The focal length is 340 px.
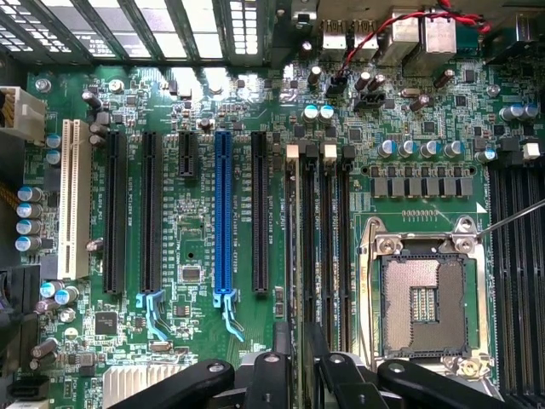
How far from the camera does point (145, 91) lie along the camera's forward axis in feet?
0.65

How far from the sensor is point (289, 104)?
202 mm

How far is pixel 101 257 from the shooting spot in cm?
19.1

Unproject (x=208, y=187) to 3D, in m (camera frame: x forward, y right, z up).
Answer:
(0.196, -0.037, 0.012)

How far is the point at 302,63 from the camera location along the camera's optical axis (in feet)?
0.67

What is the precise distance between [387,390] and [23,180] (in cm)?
21.2

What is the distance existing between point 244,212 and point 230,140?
0.04 metres

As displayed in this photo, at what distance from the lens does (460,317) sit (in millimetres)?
196

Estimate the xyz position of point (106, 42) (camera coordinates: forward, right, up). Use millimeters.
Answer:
(176, -88, 88)

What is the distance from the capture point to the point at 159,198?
0.19 meters

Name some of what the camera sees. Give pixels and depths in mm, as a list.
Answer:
- open CPU socket [426, 298]: 196 mm
- ram [298, 256]: 192 mm

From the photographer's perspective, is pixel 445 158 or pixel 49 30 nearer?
pixel 49 30

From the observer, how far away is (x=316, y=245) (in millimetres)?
195

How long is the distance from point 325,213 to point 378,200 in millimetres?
33

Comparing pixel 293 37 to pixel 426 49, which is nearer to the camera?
pixel 426 49

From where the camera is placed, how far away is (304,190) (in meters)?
0.20

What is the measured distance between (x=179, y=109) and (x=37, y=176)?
90 mm
